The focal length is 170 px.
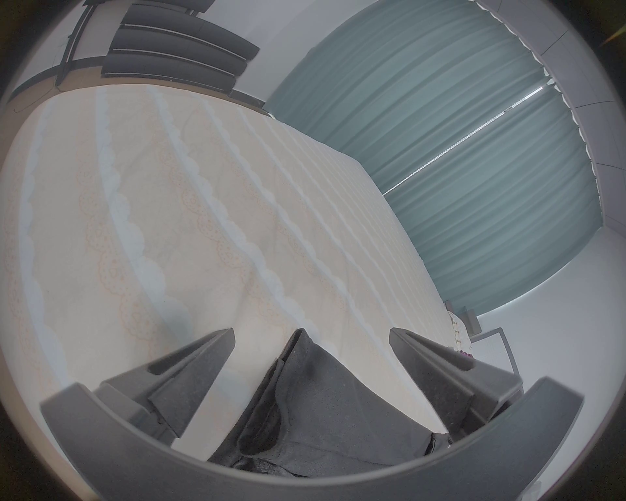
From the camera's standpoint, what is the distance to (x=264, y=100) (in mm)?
1465

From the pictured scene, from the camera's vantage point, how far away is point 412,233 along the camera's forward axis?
141.3 centimetres

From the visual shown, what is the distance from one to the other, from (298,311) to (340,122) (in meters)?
1.734

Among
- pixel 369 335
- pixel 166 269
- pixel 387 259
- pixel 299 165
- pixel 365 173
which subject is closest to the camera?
pixel 166 269

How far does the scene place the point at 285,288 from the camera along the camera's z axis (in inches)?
5.89

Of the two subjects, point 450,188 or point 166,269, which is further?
point 450,188

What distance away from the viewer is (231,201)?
150 mm

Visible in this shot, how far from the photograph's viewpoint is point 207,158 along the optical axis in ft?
0.489

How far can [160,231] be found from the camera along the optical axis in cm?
9.0

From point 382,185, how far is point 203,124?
1499mm

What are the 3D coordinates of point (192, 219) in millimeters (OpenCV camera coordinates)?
(-93, -25, 113)

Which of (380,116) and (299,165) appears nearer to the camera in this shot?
(299,165)

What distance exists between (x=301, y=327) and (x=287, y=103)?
2.106 metres

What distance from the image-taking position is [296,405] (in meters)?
0.088

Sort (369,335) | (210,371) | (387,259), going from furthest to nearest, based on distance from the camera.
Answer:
(387,259), (369,335), (210,371)

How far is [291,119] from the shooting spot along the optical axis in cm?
149.2

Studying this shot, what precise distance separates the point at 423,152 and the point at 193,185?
5.326ft

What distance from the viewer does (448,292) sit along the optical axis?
144.8 cm

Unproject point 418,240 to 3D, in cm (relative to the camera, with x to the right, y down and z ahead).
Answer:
(97.3, -9.9, 141.4)

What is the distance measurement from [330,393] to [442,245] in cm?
170.0

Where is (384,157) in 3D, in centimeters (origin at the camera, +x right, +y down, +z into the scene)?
(62.1, -81.1, 129.0)

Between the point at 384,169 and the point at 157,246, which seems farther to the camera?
the point at 384,169

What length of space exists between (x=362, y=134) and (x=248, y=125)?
4.700 feet
